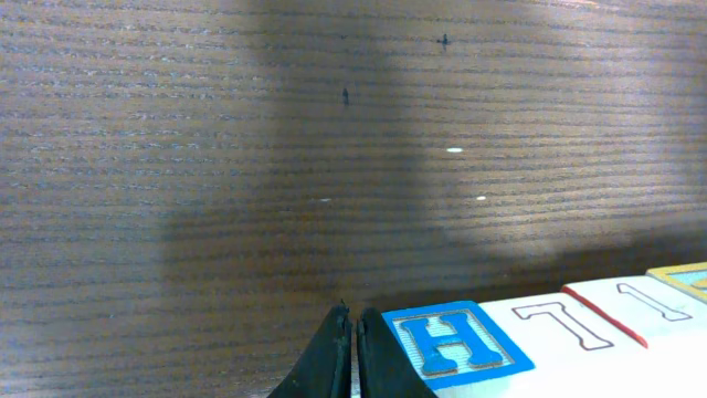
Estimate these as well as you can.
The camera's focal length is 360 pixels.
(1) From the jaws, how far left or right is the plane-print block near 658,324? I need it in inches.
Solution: 3.3 to the right
